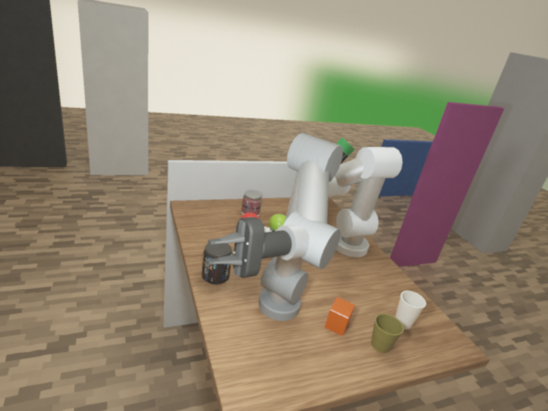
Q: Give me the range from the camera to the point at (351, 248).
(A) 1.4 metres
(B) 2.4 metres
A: (A) 1.4 metres
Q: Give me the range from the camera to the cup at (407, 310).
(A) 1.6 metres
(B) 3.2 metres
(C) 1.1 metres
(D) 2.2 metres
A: (C) 1.1 metres
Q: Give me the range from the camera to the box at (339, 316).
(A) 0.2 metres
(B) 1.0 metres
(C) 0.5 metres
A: (B) 1.0 metres
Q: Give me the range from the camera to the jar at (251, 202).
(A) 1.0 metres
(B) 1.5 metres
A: (B) 1.5 metres
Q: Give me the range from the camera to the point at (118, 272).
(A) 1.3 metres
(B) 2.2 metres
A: (B) 2.2 metres
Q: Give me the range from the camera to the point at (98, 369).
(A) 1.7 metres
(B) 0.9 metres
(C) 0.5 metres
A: (A) 1.7 metres
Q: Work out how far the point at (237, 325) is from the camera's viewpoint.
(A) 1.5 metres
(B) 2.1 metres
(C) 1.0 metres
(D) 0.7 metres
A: (C) 1.0 metres
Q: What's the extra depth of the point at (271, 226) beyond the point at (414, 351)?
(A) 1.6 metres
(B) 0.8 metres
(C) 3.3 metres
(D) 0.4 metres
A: (D) 0.4 metres
